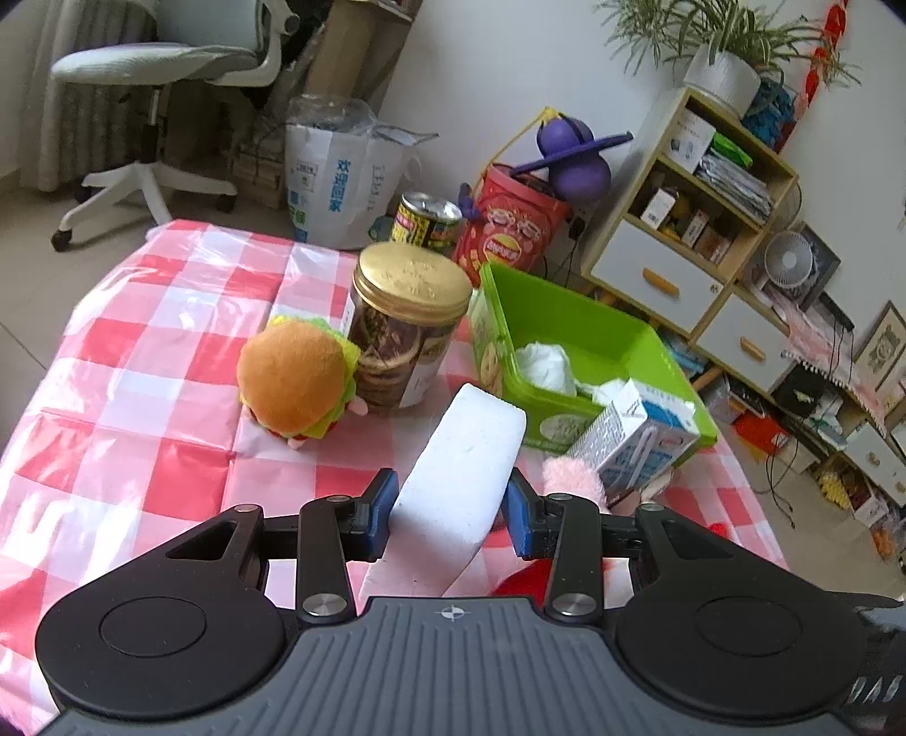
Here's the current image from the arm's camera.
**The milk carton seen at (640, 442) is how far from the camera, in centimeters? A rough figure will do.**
about 28cm

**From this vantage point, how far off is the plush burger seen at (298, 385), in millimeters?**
about 235mm

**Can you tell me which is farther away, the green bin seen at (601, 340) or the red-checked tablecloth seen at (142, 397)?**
the green bin

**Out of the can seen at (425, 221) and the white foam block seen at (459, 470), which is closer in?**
the white foam block

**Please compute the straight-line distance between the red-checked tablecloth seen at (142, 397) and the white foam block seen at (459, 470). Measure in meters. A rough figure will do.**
about 0.25m

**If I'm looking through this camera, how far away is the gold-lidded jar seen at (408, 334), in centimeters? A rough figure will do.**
about 27cm

